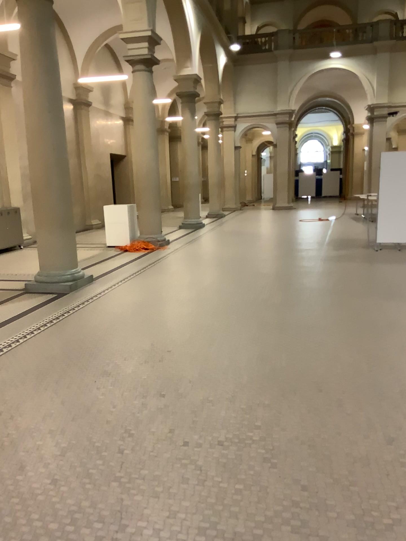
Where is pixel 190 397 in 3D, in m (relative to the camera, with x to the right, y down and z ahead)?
(-0.08, 0.94, 3.15)

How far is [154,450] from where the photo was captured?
254 cm

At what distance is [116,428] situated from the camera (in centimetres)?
277

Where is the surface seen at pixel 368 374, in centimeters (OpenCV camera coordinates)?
(126, 83, 340)

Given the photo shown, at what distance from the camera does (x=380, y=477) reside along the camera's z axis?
2254 mm

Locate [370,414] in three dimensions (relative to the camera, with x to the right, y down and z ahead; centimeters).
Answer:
(106, 95, 283)

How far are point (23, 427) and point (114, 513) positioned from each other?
106 centimetres

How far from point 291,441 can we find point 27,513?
1.42 m

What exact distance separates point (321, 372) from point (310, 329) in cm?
98

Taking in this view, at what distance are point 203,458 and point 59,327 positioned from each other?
2.79 metres

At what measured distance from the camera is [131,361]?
383 centimetres

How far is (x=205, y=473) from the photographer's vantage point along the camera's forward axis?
2326 millimetres

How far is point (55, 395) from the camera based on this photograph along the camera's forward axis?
10.6 feet

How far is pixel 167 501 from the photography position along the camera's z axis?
7.03 ft

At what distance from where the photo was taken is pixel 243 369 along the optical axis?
3.56 meters

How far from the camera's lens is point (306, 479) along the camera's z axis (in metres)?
2.24
